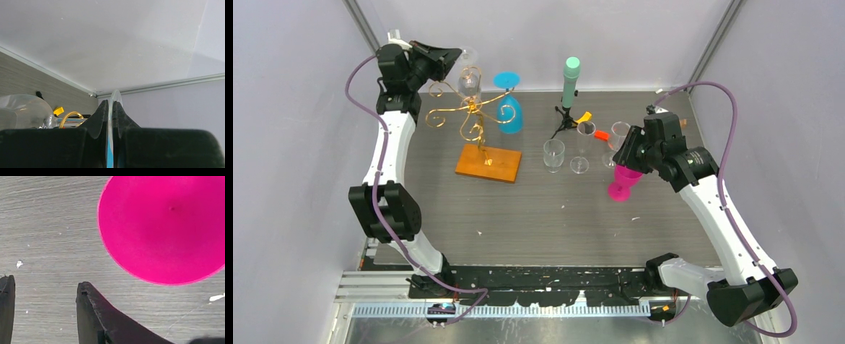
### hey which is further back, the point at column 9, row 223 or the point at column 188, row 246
The point at column 9, row 223.

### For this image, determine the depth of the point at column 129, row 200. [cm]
Approximately 20.3 centimeters.

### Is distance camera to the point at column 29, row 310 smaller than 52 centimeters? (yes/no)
Yes.

